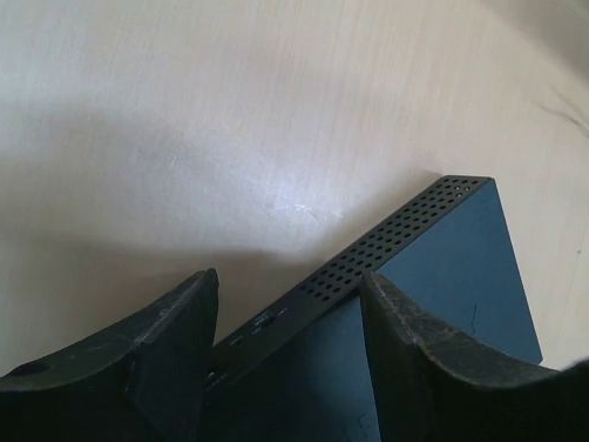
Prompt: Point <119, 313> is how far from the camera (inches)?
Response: 5.4 in

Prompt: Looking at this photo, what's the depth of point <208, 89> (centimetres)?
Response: 14.4 cm

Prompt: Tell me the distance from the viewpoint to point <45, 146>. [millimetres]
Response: 123 mm

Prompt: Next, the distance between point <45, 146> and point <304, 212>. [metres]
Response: 0.083 m

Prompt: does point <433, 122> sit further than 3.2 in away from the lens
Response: yep

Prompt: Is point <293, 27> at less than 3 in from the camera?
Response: nope

